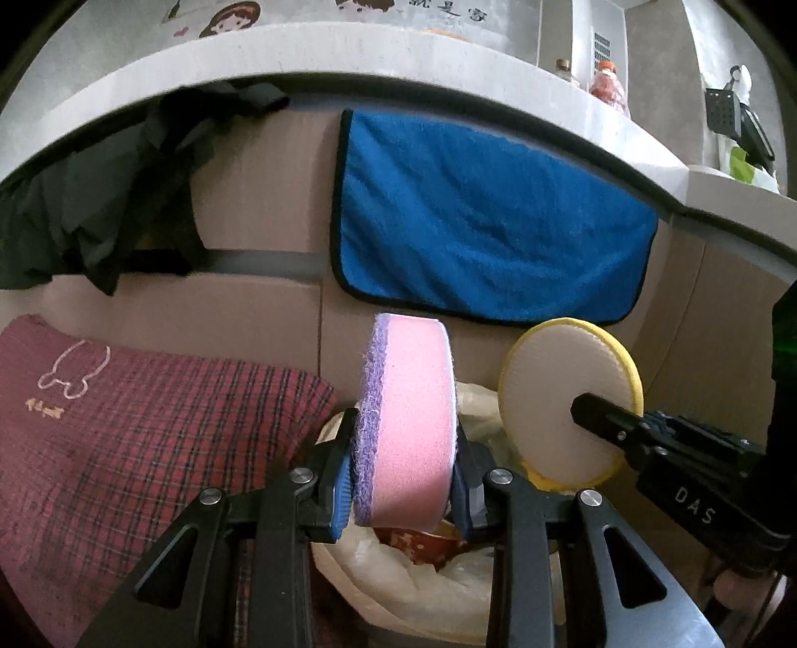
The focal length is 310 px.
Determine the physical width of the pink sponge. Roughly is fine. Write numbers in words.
thirty millimetres
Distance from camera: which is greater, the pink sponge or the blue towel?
the blue towel
